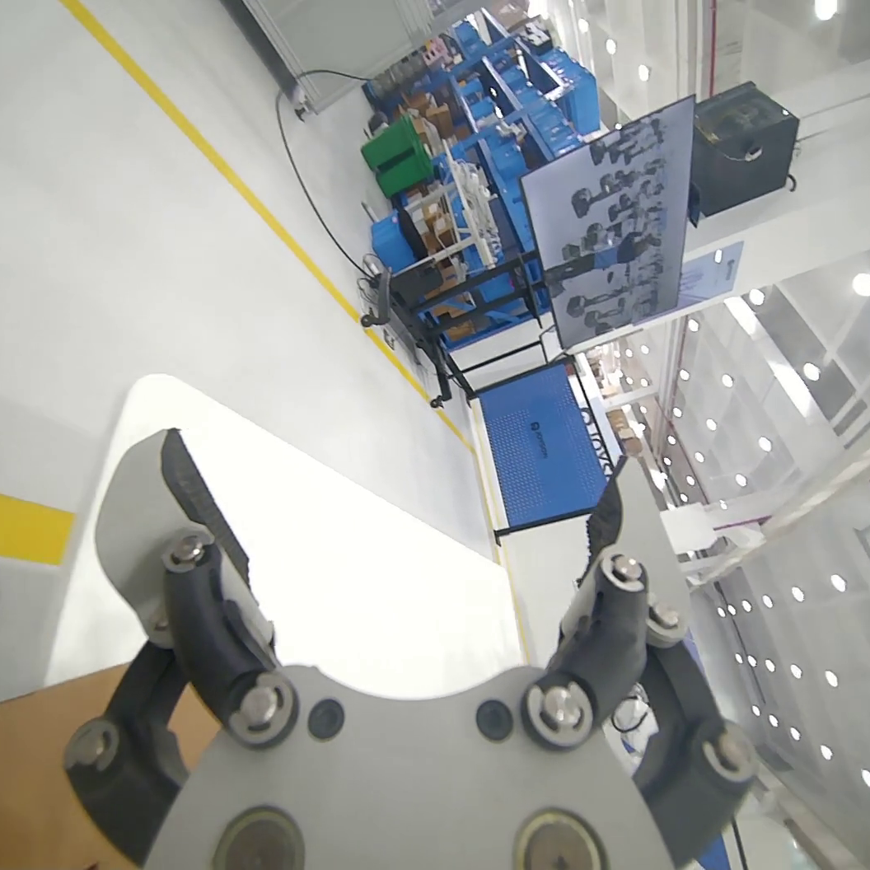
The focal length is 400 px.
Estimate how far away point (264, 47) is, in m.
2.25
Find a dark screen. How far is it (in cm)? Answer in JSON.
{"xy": [621, 224], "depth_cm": 206.6}
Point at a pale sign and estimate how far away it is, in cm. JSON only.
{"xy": [712, 273], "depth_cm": 300.0}
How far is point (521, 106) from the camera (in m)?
3.55
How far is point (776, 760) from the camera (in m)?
4.93
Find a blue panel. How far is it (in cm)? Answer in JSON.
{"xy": [547, 448], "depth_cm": 375.8}
